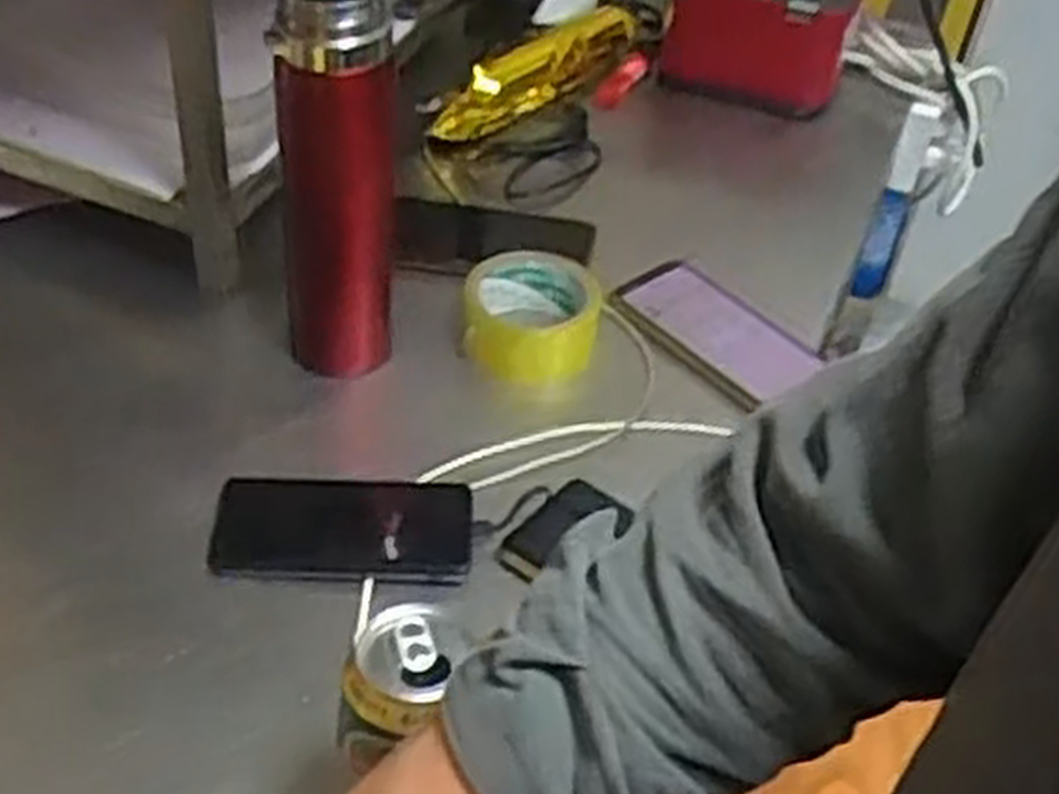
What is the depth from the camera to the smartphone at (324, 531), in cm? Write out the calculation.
Edges: (211, 527), (472, 534)
Physical span across the line of sight ≈ 16.5 cm
Apparent span = √((472 - 211)² + (534 - 527)²) = 261 px
Focal length ≈ 1300 px
Depth = focal length · physical span / apparent span = 1300 · 16.5 / 261 = 82.2 cm
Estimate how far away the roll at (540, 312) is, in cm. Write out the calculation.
Edges: (462, 315), (601, 315)
Physical span across the line of sight ≈ 10.0 cm
Apparent span = 601 - 462 = 139 px
Depth = focal length · physical span / apparent span = 1300 · 10.0 / 139 = 93.5 cm
